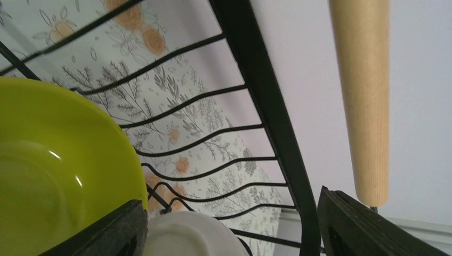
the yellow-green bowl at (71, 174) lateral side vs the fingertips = left
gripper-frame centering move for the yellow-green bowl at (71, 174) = left 11.5 centimetres; down 2.6 centimetres
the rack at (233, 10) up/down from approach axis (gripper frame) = up 7.5 centimetres
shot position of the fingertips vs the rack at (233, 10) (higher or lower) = lower
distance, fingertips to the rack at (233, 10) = 8.0 centimetres
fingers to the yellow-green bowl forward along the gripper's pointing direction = 5.8 centimetres
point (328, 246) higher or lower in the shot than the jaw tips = lower
